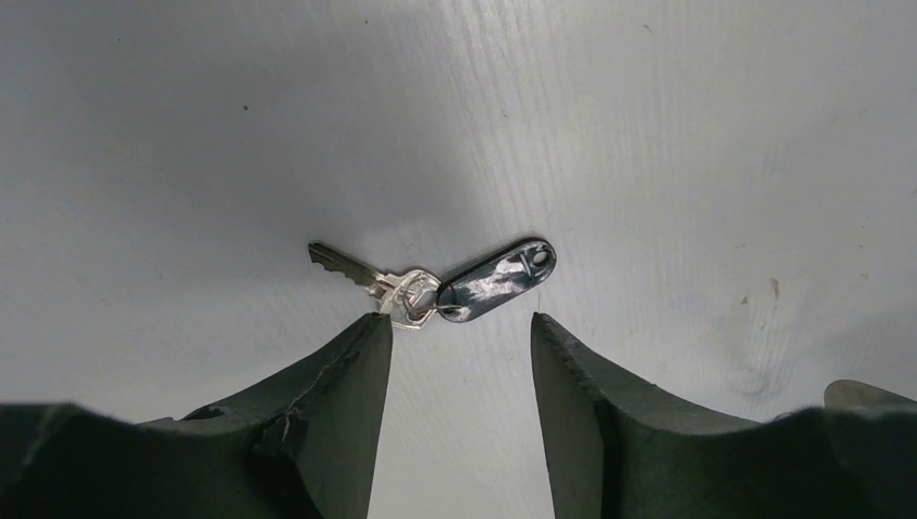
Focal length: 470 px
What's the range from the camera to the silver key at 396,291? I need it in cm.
17.3
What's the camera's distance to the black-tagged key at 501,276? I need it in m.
0.179
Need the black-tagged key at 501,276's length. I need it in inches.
1.9
